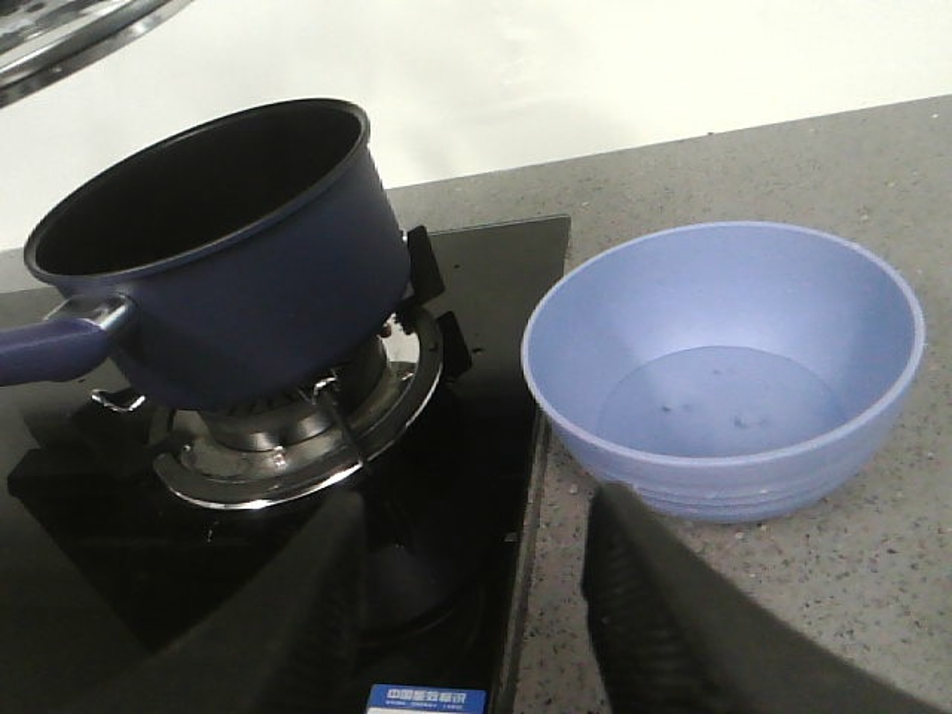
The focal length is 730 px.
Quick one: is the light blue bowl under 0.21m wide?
yep
